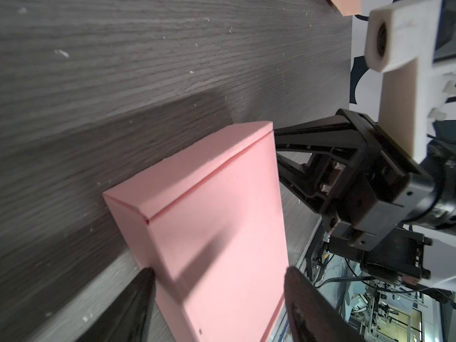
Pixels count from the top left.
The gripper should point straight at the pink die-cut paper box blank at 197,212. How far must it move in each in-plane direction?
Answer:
left: 0.008m / up: 0.029m
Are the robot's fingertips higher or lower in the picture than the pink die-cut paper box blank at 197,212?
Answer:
lower
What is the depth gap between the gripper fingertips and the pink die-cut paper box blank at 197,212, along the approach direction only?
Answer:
approximately 0.012m
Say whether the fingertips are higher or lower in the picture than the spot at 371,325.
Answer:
higher
